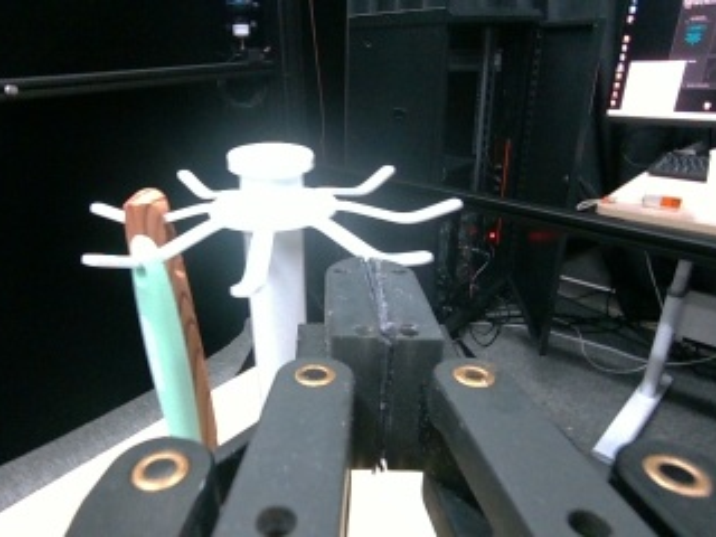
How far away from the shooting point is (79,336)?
4.176 feet

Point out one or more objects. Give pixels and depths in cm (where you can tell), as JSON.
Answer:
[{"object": "brown wooden handle", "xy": [186, 325]}, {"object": "mint green handle", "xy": [162, 345], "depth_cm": 14.8}, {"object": "crown", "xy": [271, 202], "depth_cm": 14.2}]

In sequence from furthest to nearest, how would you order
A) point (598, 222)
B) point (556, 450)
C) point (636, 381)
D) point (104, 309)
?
point (636, 381) → point (104, 309) → point (598, 222) → point (556, 450)

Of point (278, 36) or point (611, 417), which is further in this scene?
point (611, 417)

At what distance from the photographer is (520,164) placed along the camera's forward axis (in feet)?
6.42

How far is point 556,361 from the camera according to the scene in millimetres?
1836

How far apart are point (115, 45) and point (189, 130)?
0.925ft

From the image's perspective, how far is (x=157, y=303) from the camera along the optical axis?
142mm

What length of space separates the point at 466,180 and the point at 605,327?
0.81 m

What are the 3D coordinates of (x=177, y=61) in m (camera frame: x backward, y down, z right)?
(-1.289, -0.565, -0.492)

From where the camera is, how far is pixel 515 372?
5.854 ft

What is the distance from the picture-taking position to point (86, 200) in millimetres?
1196

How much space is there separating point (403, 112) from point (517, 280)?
93.0cm

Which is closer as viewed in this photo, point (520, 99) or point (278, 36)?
point (278, 36)

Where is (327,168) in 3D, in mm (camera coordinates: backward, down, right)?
(-1466, -301, -93)

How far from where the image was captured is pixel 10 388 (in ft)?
3.84

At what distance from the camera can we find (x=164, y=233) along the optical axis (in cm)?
14.7

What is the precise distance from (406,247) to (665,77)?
2.884ft
